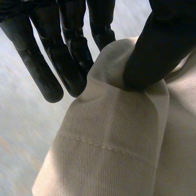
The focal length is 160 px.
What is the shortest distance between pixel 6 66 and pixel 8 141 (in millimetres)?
331

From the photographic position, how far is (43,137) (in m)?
0.66

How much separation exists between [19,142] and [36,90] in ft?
0.75

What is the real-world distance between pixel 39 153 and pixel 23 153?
0.06m

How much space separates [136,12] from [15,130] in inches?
35.85

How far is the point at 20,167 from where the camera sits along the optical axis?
0.62m

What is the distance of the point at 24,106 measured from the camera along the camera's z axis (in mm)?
681

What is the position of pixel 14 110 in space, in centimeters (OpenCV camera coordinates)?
(-35.4, 5.4, 66.7)

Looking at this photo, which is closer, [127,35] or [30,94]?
[30,94]

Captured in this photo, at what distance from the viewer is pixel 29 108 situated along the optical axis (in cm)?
68.1

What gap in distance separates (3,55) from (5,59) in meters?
0.02

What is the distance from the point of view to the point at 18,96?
27.02 inches

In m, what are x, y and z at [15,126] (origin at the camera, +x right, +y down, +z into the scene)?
(-0.340, 0.119, 0.652)

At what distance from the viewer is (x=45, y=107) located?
69.5 cm

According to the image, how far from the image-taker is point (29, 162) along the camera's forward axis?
2.053 ft

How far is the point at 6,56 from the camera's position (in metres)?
0.72

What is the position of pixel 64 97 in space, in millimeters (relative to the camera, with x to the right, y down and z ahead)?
(-150, -3, 722)

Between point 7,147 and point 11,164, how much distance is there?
0.212ft

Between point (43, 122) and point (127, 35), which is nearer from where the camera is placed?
point (43, 122)

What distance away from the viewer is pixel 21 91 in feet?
2.28
